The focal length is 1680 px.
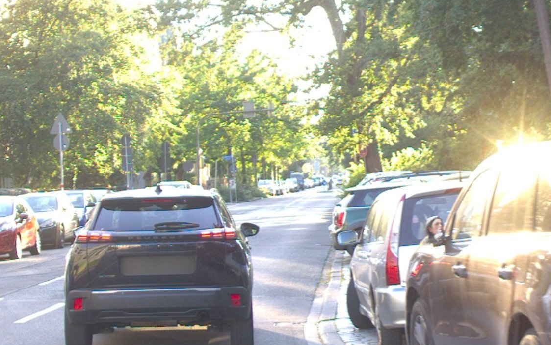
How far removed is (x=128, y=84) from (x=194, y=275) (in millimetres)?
60596

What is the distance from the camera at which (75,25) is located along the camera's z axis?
7547 cm

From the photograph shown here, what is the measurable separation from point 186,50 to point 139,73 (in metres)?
2.74

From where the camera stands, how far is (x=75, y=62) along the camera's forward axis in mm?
73366

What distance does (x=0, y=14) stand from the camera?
77712 mm

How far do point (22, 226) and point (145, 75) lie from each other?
41.7 meters

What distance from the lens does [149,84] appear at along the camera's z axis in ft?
248

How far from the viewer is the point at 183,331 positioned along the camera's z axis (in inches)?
604

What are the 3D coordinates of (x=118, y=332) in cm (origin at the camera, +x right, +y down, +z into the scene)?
(-144, 146, 1553)

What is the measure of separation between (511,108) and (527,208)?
48703 mm

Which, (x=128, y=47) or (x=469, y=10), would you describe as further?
(x=128, y=47)

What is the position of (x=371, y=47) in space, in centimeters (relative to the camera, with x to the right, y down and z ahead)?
(423, -546, 7412)

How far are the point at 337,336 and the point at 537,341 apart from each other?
858 cm

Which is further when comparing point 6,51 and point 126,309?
point 6,51

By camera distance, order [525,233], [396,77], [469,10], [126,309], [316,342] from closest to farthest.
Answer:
1. [525,233]
2. [126,309]
3. [316,342]
4. [469,10]
5. [396,77]

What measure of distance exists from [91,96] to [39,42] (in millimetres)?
3377

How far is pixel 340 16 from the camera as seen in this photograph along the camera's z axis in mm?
75104

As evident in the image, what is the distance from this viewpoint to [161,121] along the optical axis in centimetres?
7454

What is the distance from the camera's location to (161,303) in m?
14.8

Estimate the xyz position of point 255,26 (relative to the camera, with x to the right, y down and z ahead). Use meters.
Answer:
(-0.91, -6.60, 76.82)

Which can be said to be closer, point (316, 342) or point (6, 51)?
point (316, 342)

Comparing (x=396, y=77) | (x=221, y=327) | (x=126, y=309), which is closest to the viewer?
(x=126, y=309)

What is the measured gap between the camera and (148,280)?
14907 mm
